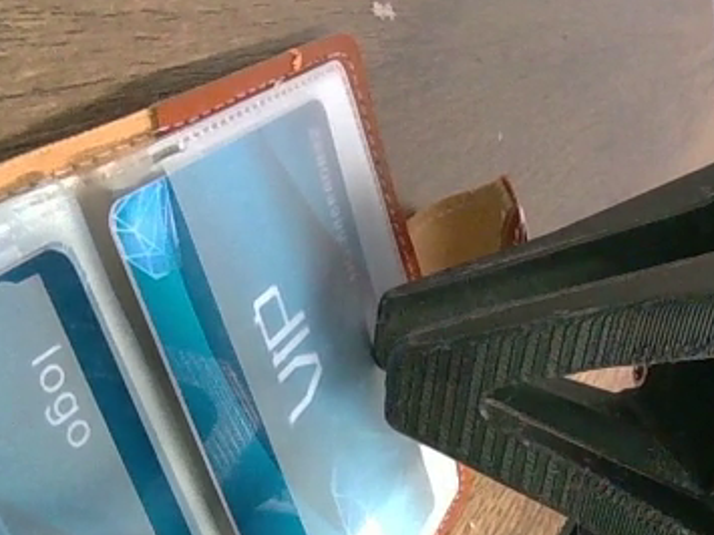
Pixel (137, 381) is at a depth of 9.2 cm.
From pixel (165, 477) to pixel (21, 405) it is 2.2 cm.
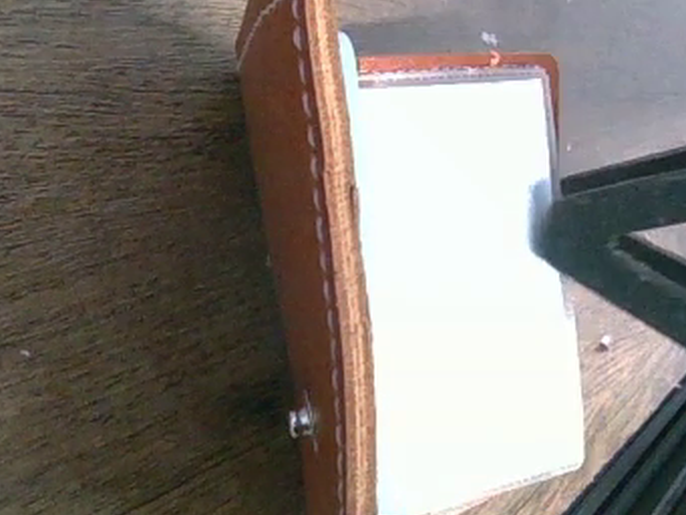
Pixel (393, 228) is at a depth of 15.6 cm.
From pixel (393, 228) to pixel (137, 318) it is 5.4 cm.
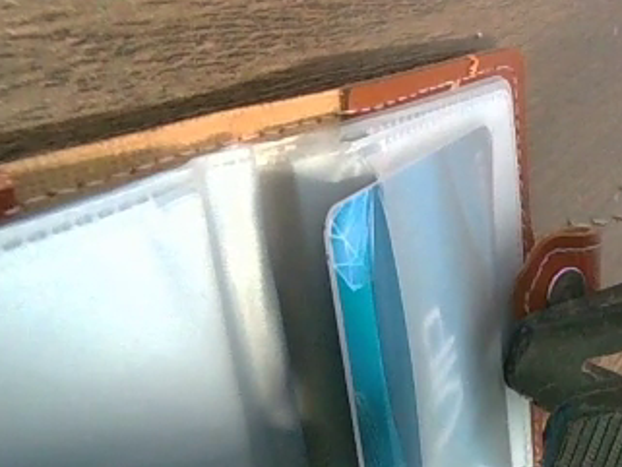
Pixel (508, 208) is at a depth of 13.5 cm.
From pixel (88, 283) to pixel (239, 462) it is 2.9 cm.
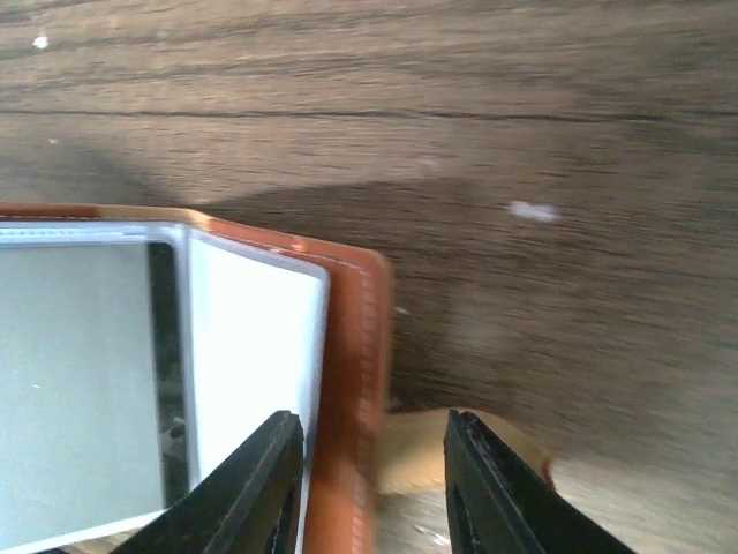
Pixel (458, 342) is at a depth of 11.1 cm.
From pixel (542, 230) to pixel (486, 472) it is 5.5 cm.
